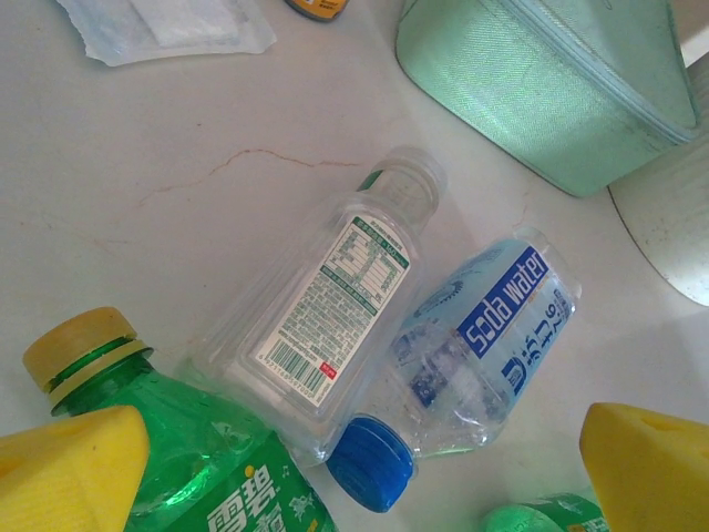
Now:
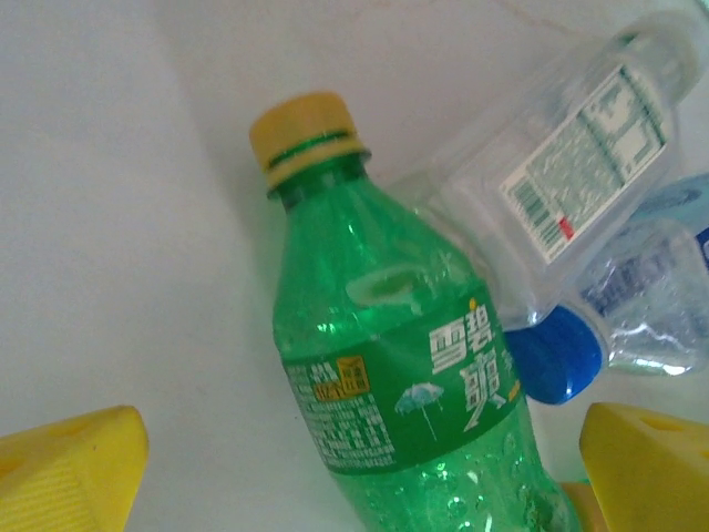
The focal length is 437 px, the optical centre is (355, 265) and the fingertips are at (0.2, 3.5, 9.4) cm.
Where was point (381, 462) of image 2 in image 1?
out of view
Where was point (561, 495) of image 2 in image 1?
out of view
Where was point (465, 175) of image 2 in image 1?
[226, 354]
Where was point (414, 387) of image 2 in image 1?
out of view
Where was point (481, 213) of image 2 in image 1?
[247, 381]
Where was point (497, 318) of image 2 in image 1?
[290, 462]
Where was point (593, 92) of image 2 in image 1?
[331, 247]
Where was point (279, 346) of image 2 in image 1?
out of view
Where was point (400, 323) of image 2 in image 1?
[180, 514]
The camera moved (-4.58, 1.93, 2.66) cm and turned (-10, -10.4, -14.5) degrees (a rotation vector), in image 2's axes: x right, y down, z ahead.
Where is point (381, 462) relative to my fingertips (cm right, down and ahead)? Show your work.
In image 1: out of view, so can't triangulate
Depth by eye ≈ 10.0 cm
Right of the camera = (x - centre x) · depth / focal length = (381 - 355) · 10.0 / 437 = 0.6 cm
Down from the camera = (y - centre y) · depth / focal length = (462 - 265) · 10.0 / 437 = 4.5 cm
Offset = (right, down, depth) - fingertips = (0.6, 4.5, 10.0) - (0.2, 3.5, 9.4) = (0.4, 1.0, 0.6) cm
Between the fingers? maybe
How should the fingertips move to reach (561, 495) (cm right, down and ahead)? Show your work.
In image 1: out of view, so can't triangulate
Depth by eye ≈ 11.7 cm
Right of the camera ≈ 5.6 cm
Down from the camera ≈ 6.3 cm
Offset = (right, down, depth) - fingertips = (5.6, 6.3, 11.7) - (0.2, 3.5, 9.4) = (5.4, 2.8, 2.3) cm
Between the fingers? no
